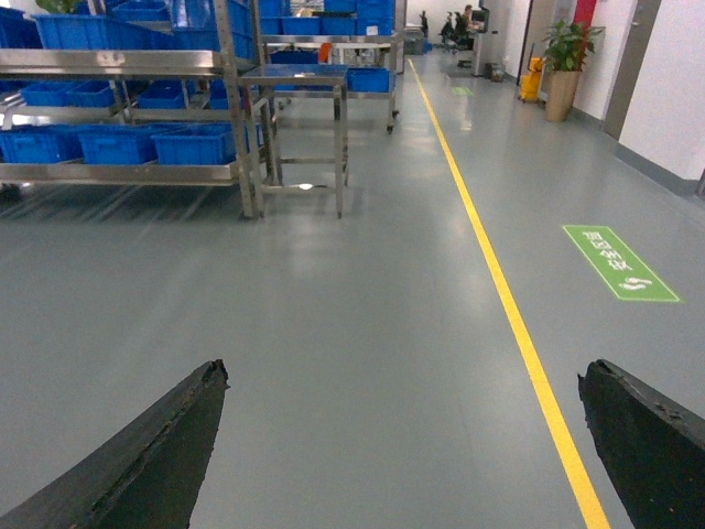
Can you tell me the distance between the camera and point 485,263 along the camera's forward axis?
213.8cm

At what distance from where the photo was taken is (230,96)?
2.205 m

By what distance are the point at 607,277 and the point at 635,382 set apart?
225.7cm

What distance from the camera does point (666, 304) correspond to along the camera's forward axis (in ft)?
6.149

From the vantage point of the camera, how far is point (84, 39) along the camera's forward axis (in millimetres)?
2051

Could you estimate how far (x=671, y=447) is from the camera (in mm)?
76

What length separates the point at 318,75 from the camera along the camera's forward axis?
227.5 cm

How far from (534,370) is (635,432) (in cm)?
155.2

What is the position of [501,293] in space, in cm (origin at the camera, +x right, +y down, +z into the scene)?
(61.6, 8.5, 191.5)

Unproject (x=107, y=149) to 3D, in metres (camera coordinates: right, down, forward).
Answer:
(-1.319, -0.655, 2.319)

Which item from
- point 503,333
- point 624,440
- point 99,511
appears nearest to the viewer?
point 99,511

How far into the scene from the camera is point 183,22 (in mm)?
2392

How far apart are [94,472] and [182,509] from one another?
2.2 centimetres

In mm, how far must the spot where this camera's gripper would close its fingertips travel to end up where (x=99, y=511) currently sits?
61

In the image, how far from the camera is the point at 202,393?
85mm

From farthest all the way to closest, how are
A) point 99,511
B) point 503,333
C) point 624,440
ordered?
point 503,333, point 624,440, point 99,511

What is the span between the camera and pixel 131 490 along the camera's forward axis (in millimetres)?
64

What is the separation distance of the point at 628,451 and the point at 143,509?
88 millimetres

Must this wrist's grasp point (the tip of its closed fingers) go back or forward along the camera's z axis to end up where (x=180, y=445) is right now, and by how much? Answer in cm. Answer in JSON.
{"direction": "back", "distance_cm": 2.3}

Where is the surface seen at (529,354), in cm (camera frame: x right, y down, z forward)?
(60.8, 28.7, 158.1)

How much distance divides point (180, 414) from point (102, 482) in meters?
0.016

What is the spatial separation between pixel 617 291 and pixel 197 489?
86.96 inches

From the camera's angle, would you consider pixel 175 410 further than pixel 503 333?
No

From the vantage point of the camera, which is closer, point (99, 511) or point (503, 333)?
point (99, 511)

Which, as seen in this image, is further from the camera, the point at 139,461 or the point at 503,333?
the point at 503,333

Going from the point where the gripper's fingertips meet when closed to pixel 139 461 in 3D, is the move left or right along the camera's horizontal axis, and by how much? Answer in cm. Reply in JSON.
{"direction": "left", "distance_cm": 4.2}

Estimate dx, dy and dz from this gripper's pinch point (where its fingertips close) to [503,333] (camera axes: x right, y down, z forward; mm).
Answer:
(541, 203, 1582)
